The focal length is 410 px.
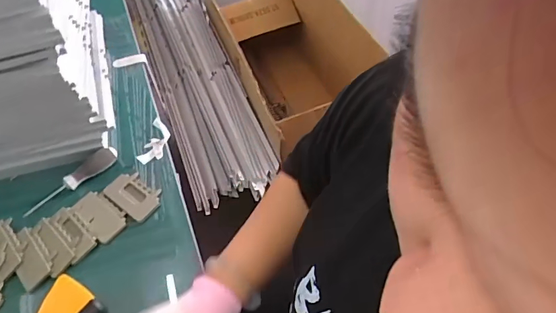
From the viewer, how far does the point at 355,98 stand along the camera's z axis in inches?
12.88

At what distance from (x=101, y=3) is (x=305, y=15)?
1.924 ft

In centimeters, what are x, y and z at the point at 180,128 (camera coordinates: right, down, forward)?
(-20.9, -6.0, 88.2)

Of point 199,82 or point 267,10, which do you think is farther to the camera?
point 267,10

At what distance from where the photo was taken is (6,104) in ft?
1.747

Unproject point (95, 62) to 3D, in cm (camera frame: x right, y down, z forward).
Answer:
(-30.0, -15.4, 67.5)

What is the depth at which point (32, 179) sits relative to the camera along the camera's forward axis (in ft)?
2.195

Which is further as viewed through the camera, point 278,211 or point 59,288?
point 59,288

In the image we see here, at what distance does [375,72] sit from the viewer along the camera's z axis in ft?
1.031

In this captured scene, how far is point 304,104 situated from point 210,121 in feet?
1.717

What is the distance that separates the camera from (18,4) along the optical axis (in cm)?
41.6

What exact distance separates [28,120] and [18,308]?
251 mm

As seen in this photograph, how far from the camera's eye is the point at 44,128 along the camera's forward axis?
593 millimetres

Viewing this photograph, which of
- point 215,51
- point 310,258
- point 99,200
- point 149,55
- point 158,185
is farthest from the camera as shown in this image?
point 149,55

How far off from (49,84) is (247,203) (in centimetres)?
40.9

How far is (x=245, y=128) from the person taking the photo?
0.909 meters

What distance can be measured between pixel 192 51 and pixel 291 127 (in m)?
0.387

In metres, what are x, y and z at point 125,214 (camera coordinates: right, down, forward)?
(-0.224, 0.086, 0.605)

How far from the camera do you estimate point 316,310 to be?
0.329 m

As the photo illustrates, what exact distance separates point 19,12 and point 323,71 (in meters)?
0.991

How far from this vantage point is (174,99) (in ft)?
3.131

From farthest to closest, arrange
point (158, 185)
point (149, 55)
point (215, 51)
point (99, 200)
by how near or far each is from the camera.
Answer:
point (149, 55) → point (215, 51) → point (158, 185) → point (99, 200)

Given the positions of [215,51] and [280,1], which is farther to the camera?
[280,1]
